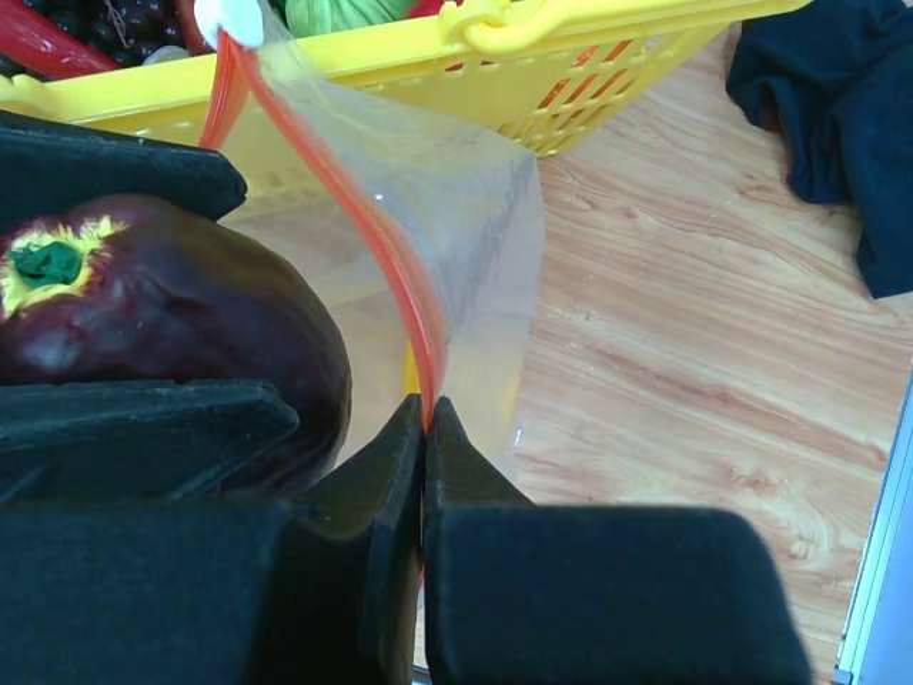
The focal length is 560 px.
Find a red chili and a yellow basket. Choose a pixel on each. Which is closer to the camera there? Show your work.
Red chili: at (33, 42), depth: about 30.0 cm
Yellow basket: at (537, 70), depth: about 23.5 cm
Depths: 23.5 < 30.0
Closer: yellow basket
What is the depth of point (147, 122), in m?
0.18
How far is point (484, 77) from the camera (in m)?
0.23
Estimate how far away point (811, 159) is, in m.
0.42
